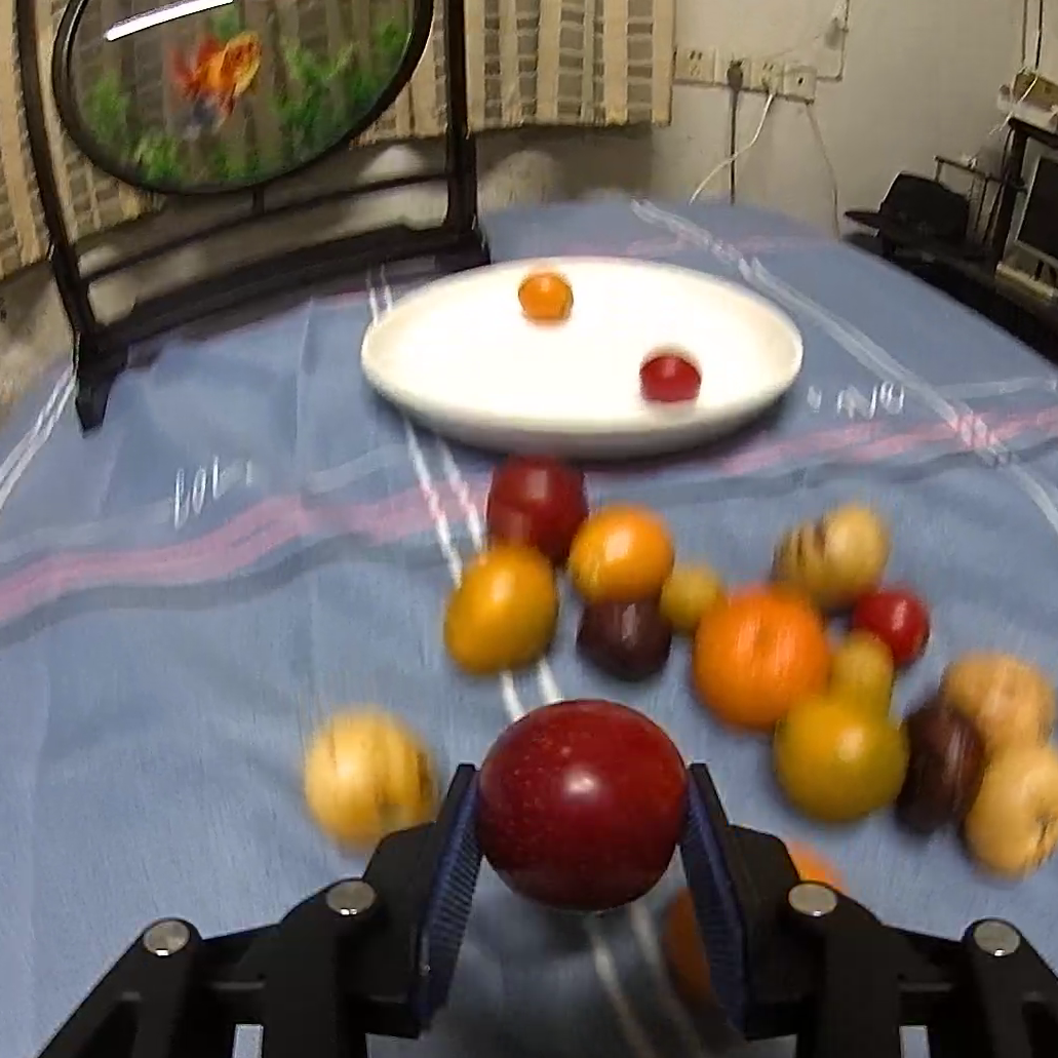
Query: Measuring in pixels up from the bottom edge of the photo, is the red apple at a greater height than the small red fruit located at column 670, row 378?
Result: no
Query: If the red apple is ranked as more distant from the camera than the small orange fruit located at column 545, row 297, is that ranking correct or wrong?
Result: wrong
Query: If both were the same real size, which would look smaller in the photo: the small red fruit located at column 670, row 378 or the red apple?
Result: the small red fruit
